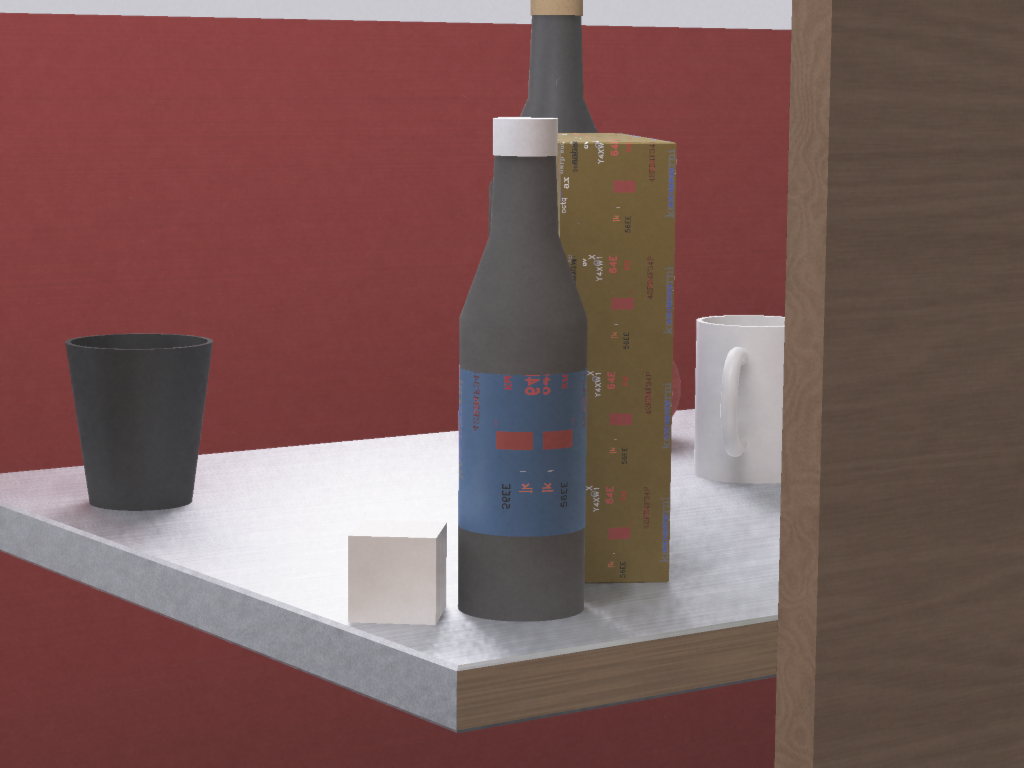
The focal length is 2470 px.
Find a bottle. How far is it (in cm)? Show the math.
Position in the image: (522, 398)
Edges: (521, 621), (525, 118)
Size in pixels = √((525 − 521)² + (621 − 118)²) = 503 px
True size ≈ 23.2 cm
Depth = focal length × true size ÷ size in pixels = 2470 × 23.2 ÷ 503 = 113.9 cm
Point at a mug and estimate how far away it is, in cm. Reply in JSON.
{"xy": [739, 398], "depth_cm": 152.6}
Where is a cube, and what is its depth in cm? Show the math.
Position in the image: (397, 572)
Edges: (397, 521), (397, 623)
Size in pixels = 623 − 521 = 102 px
True size ≈ 4.9 cm
Depth = focal length × true size ÷ size in pixels = 2470 × 4.9 ÷ 102 = 118.7 cm
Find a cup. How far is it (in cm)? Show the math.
Position in the image: (139, 416)
Edges: (77, 422), (202, 422)
Size in pixels = 202 − 77 = 125 px
True size ≈ 7.1 cm
Depth = focal length × true size ÷ size in pixels = 2470 × 7.1 ÷ 125 = 140.3 cm
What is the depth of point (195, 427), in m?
1.43
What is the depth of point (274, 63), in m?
1.89
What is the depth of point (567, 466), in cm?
114.3
